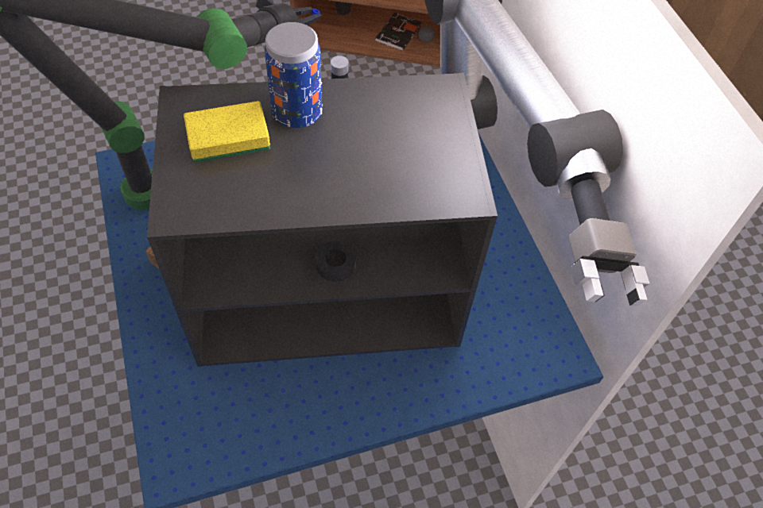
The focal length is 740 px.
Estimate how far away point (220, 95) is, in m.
1.08
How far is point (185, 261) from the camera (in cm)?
114.4
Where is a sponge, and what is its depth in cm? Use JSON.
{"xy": [226, 131], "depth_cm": 100.6}
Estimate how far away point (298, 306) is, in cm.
132.2
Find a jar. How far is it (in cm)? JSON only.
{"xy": [294, 74], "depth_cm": 96.2}
